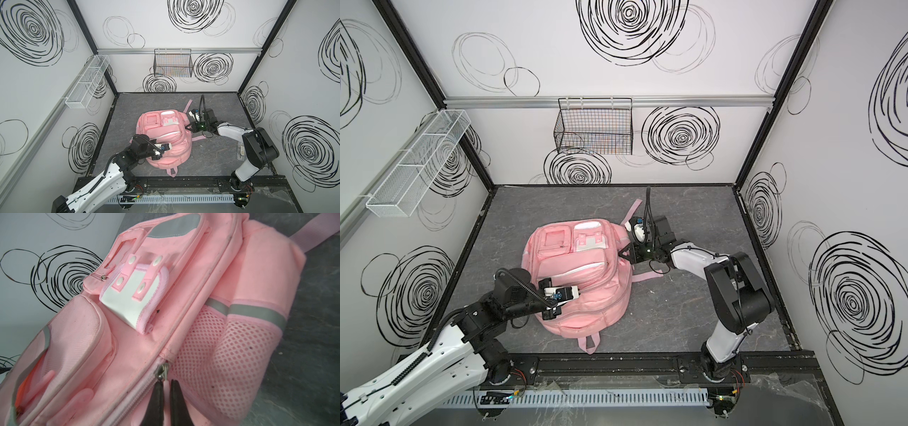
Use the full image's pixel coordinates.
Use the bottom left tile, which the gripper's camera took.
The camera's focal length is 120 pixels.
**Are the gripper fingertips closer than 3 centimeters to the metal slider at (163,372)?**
yes

